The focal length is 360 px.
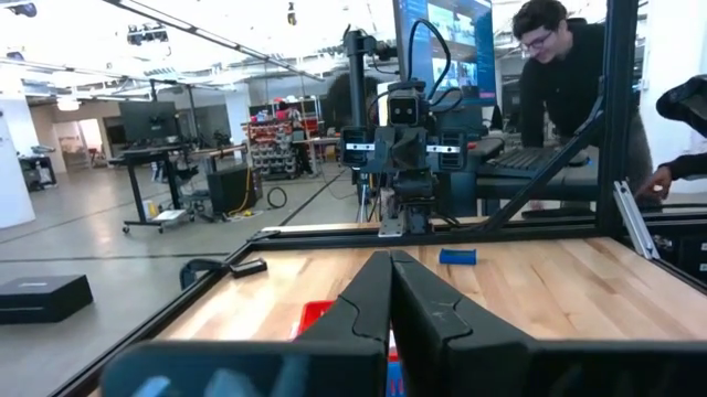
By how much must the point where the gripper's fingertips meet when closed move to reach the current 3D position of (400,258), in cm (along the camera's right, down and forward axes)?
(0.2, -0.4, -1.2)

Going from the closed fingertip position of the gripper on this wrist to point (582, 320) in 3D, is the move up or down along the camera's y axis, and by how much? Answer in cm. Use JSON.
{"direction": "down", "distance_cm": 12.4}

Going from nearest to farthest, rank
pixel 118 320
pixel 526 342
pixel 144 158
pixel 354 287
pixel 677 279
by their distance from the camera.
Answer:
pixel 526 342, pixel 354 287, pixel 677 279, pixel 118 320, pixel 144 158

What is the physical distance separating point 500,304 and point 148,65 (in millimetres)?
5714

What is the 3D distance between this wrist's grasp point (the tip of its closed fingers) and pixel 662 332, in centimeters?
45.0

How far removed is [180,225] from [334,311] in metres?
4.55

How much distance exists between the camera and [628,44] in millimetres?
599

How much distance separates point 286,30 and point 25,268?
4.01 m

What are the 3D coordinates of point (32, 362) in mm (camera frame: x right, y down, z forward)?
(-1684, 835, 1843)

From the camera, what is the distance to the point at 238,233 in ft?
11.97

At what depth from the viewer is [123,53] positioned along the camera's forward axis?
4.73 m

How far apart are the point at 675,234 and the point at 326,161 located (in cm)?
522.0

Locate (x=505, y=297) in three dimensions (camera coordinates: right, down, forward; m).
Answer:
(0.208, 0.134, 0.499)

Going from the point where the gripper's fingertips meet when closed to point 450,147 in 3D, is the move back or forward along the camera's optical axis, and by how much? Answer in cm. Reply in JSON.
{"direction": "forward", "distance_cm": 41.4}

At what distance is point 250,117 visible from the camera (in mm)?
5225

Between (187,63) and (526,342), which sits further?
(187,63)

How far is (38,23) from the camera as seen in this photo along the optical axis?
169.96 inches

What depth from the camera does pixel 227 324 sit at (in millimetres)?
496

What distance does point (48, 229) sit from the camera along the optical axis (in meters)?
4.31

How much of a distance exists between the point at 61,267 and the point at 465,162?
3.85 meters

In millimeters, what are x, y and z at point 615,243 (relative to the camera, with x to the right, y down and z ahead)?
(468, 75, 640)

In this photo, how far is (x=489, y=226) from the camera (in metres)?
0.71

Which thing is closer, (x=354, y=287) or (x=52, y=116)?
(x=354, y=287)

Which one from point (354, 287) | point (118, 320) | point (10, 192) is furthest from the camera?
point (10, 192)

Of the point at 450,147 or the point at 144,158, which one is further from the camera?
the point at 144,158

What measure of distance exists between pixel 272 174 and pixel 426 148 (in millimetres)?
5111

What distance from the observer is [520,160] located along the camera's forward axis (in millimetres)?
1034
